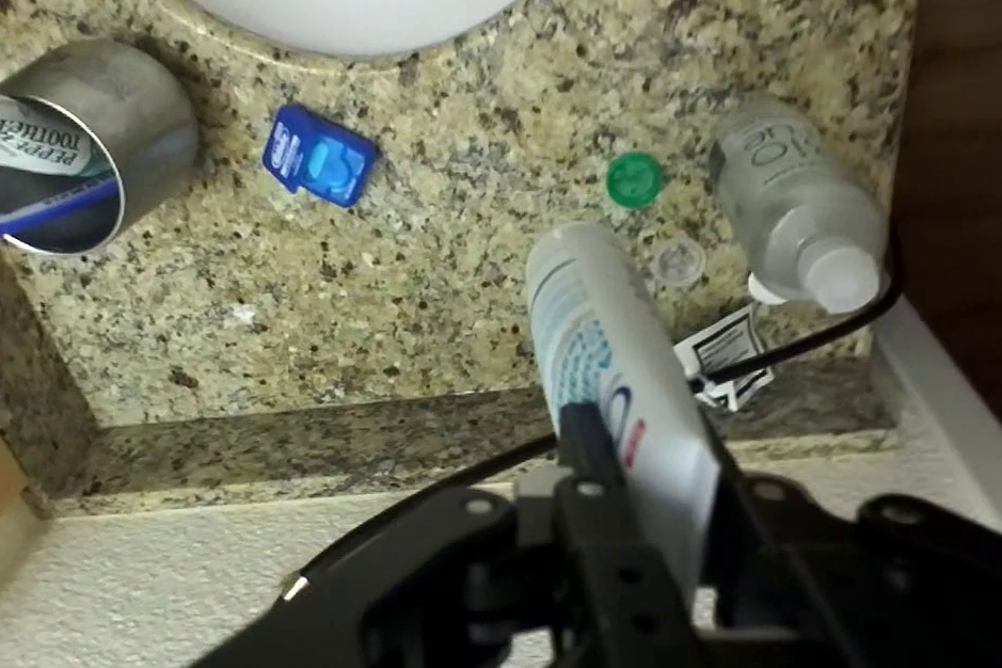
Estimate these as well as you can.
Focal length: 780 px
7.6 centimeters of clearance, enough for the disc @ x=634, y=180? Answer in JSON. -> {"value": true}
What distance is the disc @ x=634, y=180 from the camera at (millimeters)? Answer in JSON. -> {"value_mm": 450}
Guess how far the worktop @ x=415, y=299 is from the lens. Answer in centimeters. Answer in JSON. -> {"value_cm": 51.6}
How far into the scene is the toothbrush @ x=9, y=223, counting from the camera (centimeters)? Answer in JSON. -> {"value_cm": 37.6}
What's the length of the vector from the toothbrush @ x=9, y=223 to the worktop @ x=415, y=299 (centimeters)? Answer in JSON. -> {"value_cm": 22.9}
